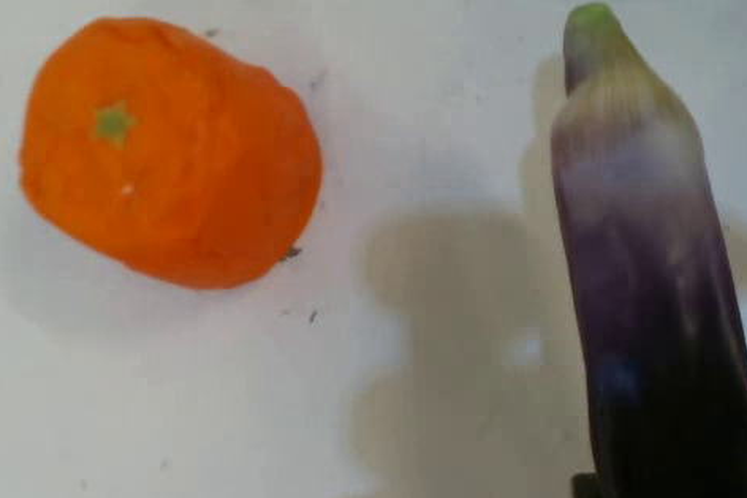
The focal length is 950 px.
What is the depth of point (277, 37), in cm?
25.6
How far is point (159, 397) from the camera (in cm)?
26.1
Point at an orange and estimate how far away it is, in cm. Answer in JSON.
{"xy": [171, 152], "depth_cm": 20.4}
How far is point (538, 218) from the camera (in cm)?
24.5
